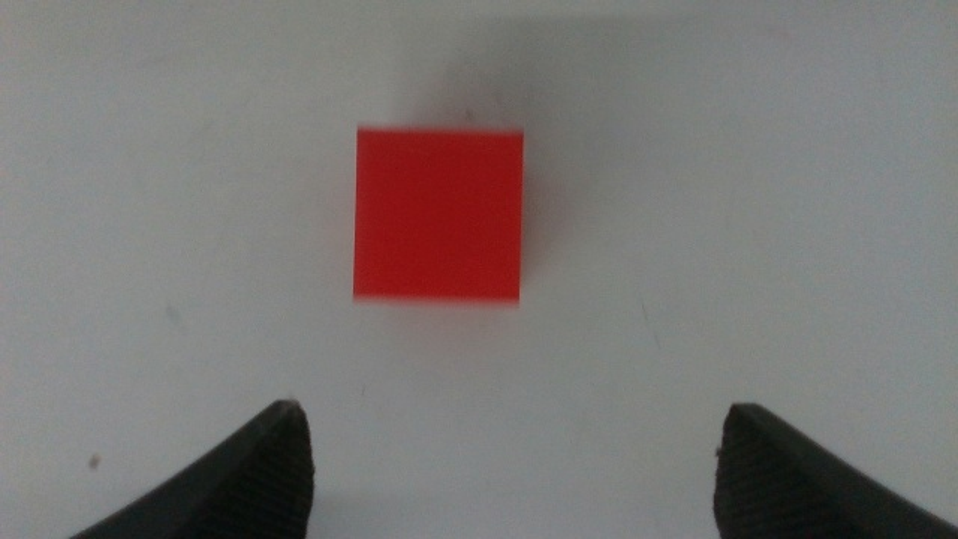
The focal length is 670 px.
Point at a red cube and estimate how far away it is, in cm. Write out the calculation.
Pixel: (437, 177)
Edge pixels: (436, 298), (440, 130)
Span in pixels = √((440 − 436)² + (298 − 130)²) = 168 px
Real span ≈ 5.0 cm
Depth = focal length × real span ÷ span in pixels = 670 × 5.0 ÷ 168 = 19.9 cm
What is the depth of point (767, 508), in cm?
10.1
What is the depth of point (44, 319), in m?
0.25
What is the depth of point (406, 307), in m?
0.25
